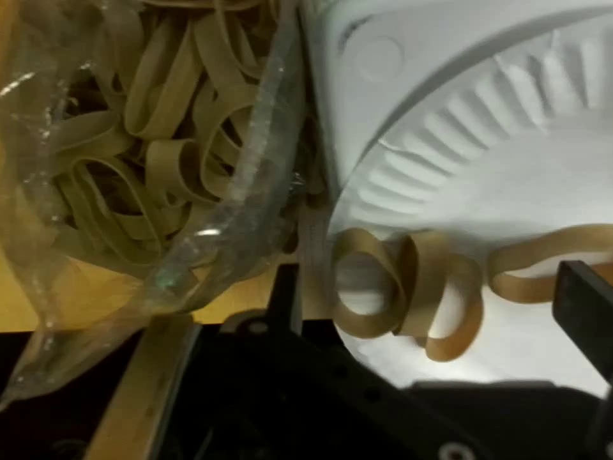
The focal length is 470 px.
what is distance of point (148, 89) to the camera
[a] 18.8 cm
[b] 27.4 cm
a

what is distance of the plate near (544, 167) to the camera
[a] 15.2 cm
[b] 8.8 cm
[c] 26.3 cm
a

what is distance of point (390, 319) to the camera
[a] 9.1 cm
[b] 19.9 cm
b

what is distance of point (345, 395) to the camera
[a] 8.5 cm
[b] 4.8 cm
a

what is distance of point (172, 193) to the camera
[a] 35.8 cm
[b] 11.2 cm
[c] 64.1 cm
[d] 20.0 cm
d

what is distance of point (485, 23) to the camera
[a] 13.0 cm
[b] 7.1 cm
a

